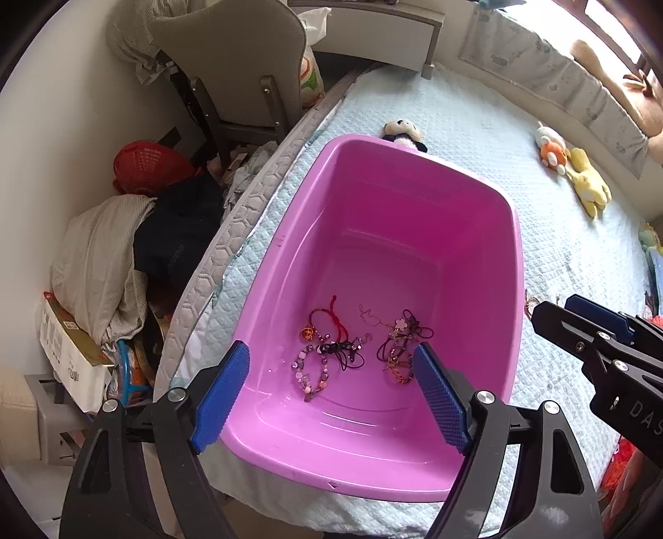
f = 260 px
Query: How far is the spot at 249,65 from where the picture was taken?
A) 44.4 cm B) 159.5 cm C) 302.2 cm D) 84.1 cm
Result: A) 44.4 cm
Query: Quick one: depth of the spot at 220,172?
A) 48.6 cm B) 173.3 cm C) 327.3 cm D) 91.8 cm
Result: D) 91.8 cm
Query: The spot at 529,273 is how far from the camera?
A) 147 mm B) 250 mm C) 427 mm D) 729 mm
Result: C) 427 mm
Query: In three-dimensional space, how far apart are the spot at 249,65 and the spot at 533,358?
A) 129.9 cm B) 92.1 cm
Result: B) 92.1 cm
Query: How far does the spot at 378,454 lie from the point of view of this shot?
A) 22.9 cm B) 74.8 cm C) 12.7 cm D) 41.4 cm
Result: A) 22.9 cm
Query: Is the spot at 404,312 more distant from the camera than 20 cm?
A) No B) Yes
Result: B) Yes
